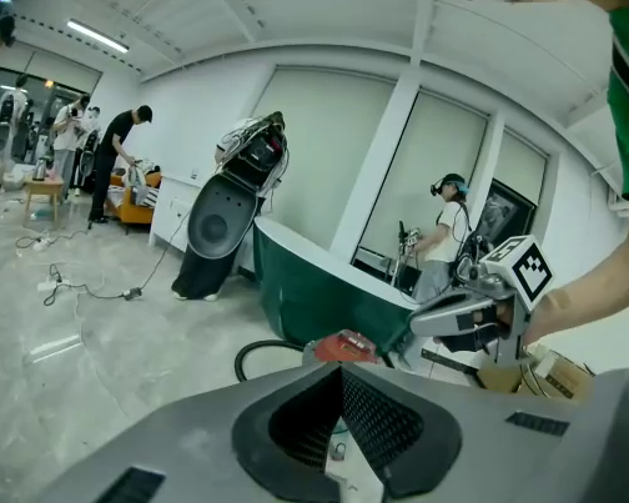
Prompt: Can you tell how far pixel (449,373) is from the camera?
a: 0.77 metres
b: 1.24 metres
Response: b

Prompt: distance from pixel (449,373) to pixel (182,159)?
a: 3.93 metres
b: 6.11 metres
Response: a

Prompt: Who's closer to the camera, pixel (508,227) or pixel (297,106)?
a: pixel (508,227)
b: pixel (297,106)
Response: a

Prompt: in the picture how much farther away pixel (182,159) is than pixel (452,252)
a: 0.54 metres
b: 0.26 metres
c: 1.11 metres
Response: c

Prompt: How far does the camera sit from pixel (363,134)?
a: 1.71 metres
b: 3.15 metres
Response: a

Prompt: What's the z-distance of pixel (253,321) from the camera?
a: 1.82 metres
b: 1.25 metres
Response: b

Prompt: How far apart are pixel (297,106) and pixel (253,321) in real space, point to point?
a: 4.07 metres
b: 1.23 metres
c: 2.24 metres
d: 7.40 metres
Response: c

